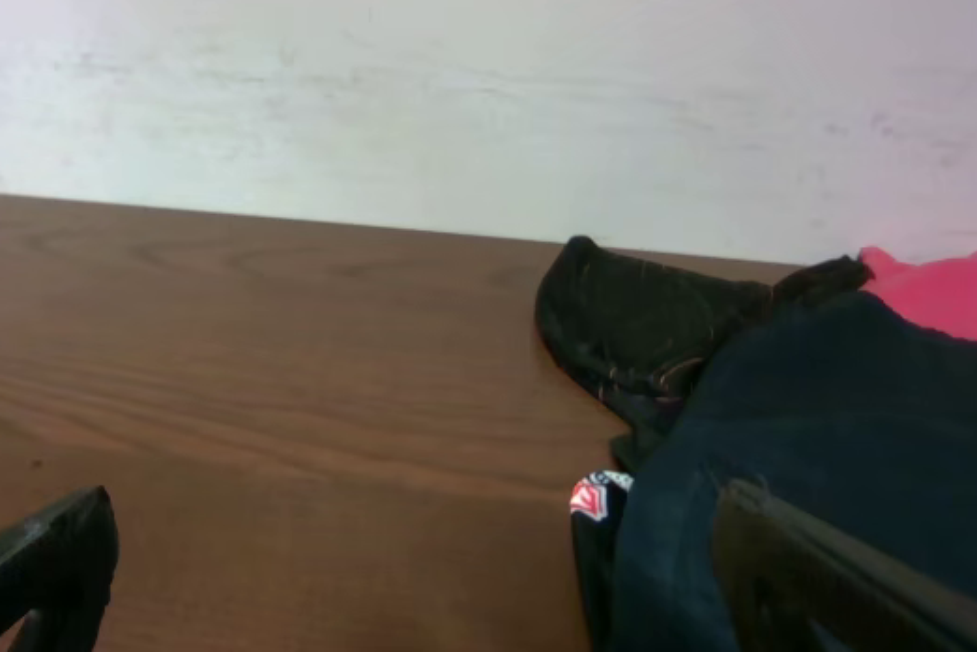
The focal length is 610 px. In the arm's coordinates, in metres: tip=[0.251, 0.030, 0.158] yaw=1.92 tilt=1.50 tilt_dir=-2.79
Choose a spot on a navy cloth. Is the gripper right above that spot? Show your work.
Navy cloth: at (848, 411)
Where the gripper would land: below the picture
Offset right in the picture ≈ 0.265 m
Offset up in the picture ≈ 0.223 m
Picture right, in the arm's axes = (cos(yaw), sin(yaw)) = (cos(1.92), sin(1.92)) = (-0.342, 0.940)
Picture up, in the arm's axes = (-sin(yaw), cos(yaw)) = (-0.940, -0.342)
Move = offset right × picture right + offset up × picture up = 0.265 × (-0.342, 0.940) + 0.223 × (-0.940, -0.342) = (-0.300, 0.173) m
New position = tip + move = (0.251, 0.030) + (-0.300, 0.173) = (-0.049, 0.203) m
Length of the move = √((-0.300)² + 0.173²) = 0.346 m
Lined up (within 0.02 m)? 0.346 ≥ 0.02, so no
